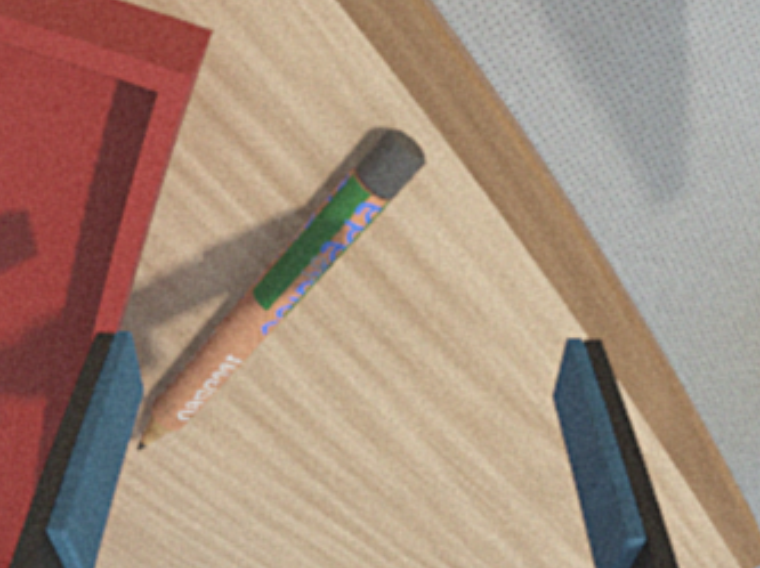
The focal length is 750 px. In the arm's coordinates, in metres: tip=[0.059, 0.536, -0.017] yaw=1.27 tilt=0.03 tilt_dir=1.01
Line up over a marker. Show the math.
Marker: at (288, 279)
Going straight down, the gripper lands at: (343, 140)
Error right in the picture ~ -0.013 m
Error up in the picture ~ -0.031 m
Picture right, in the arm's axes = (cos(yaw), sin(yaw)) = (cos(1.27), sin(1.27)) = (0.296, 0.955)
Picture up, in the arm's axes = (-sin(yaw), cos(yaw)) = (-0.955, 0.296)
Move = error right * picture right + error up * picture up = -0.013 * (0.296, 0.955) + (-0.031) * (-0.955, 0.296) = (0.026, -0.022) m
New position = tip + move = (0.059, 0.536) + (0.026, -0.022) = (0.085, 0.514) m
Length of the move = sqrt(0.026**2 + (-0.022)**2) = 0.034 m
Already lined up (within 0.02 m)? 0.034 >= 0.02, so no
